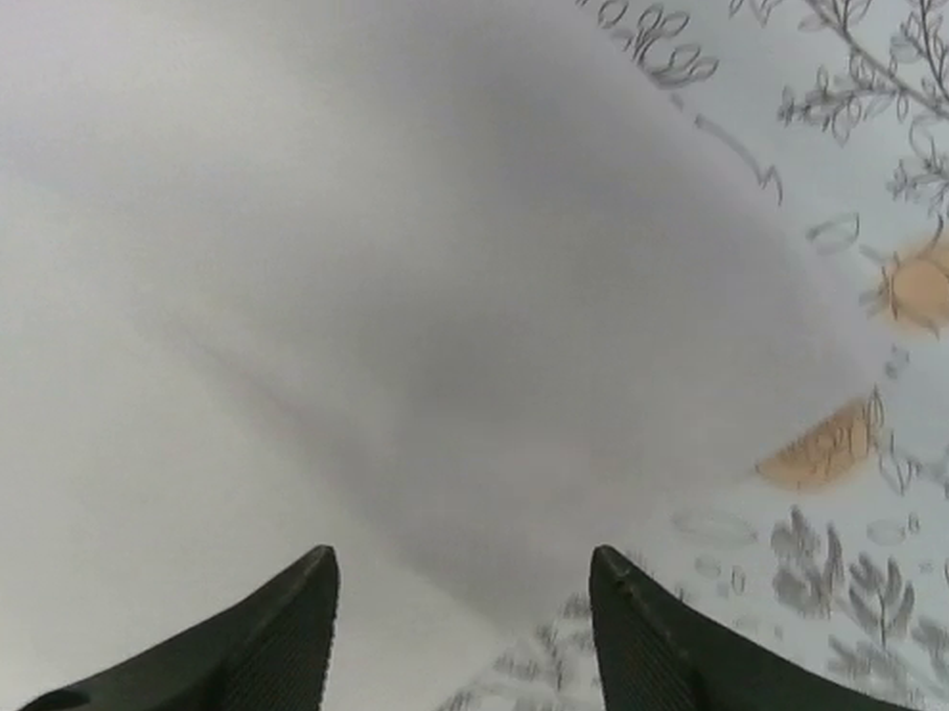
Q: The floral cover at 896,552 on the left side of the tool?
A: No
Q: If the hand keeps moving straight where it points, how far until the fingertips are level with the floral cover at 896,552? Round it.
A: About 2 centimetres
